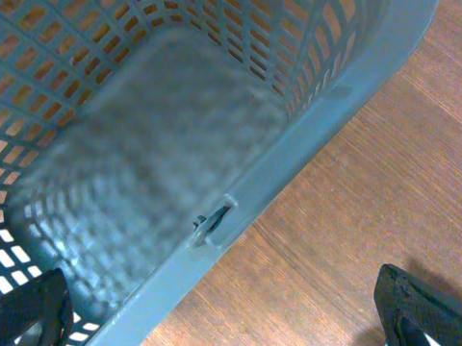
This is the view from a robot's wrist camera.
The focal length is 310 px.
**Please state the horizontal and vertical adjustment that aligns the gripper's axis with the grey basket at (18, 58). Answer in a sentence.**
Move 8 inches to the left and 2 inches up to align with the grey basket.

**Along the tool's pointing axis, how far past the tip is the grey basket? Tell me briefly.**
9 inches more.

